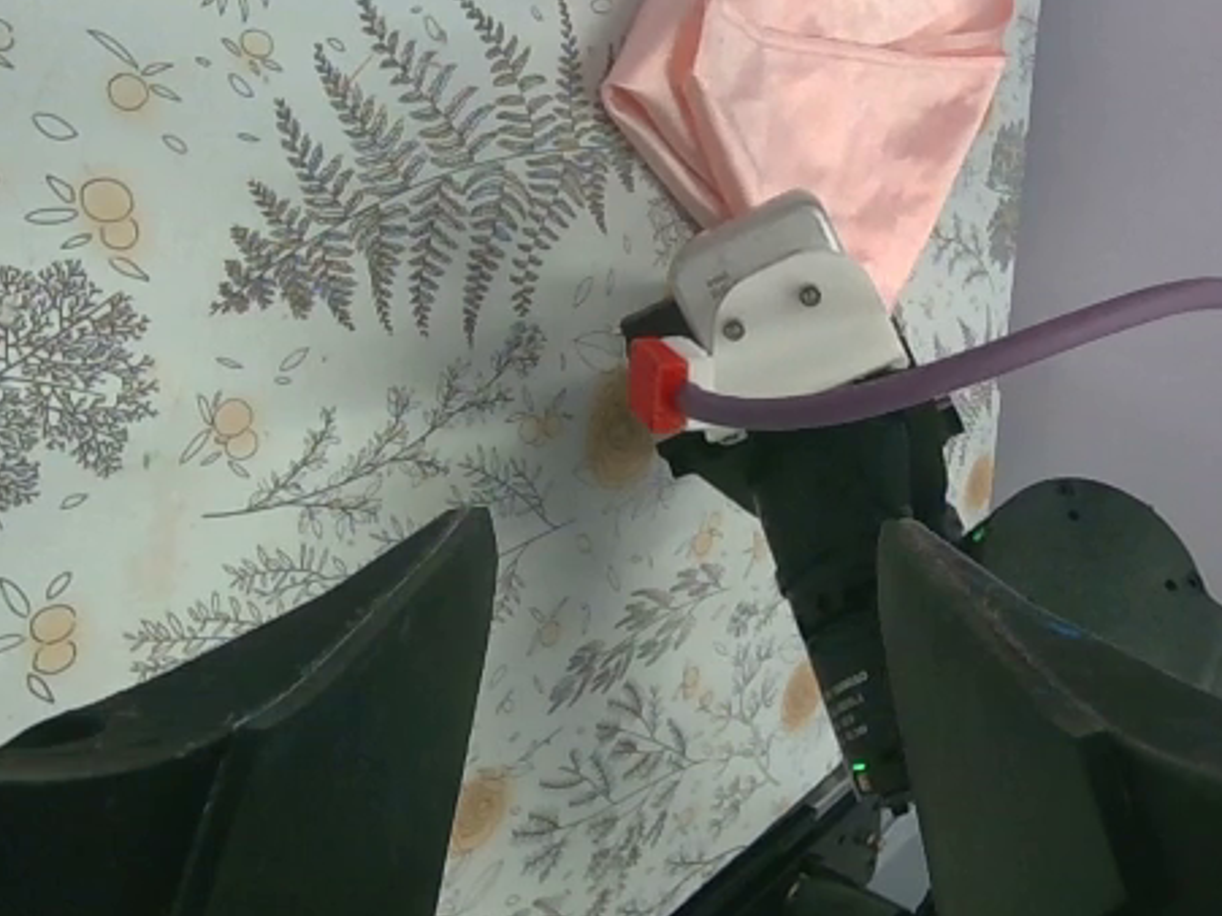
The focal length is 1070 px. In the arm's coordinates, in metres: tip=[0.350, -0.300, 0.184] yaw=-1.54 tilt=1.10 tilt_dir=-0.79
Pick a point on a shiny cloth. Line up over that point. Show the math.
Shiny cloth: at (811, 47)
Spot straight below the gripper: (105, 397)
Gap right in the image ≈ 0.284 m
Gap up in the image ≈ 0.099 m
Image right, in the arm's axes = (cos(yaw), sin(yaw)) = (cos(-1.54), sin(-1.54)) = (0.031, -1.000)
Image up, in the arm's axes = (-sin(yaw), cos(yaw)) = (1.000, 0.031)
Move = gap right * image right + gap up * image up = 0.284 * (0.031, -1.000) + 0.099 * (1.000, 0.031) = (0.108, -0.281) m
Goal = tip + move = (0.350, -0.300) + (0.108, -0.281) = (0.458, -0.581) m
Distance to move = sqrt(0.108^2 + (-0.281)^2) = 0.301 m
Already lined up (within 0.02 m)? 0.301 >= 0.02, so no
